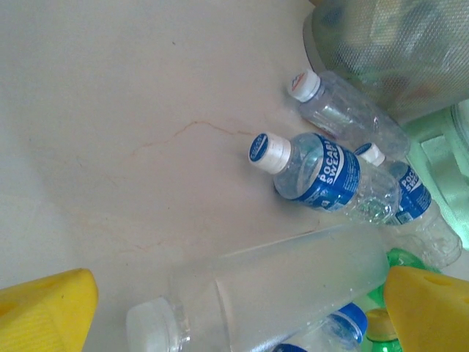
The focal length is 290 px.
Estimate how far the frosted bottle located at (293,286) sits to the left or right of the gripper tips. Measure in centimeters. Reply in plain English.
Answer:
Looks like 3.4 centimetres right.
Which direction and how far sideways to align the fingertips with the blue-labelled bottle located at (322,172) (centimeters)? Reply in plain English.
Answer:
6.6 centimetres right, more or less.
wrist camera vertical offset from the gripper axis to the frosted bottle located at (293,286)
Measure in centimeters. Reply in plain English.
Answer:
Offset is 6.5 centimetres down.
Suppose you drive the end effector forward by 9 centimetres. Would you still come up short of the frosted bottle located at (293,286)?
Answer:
no
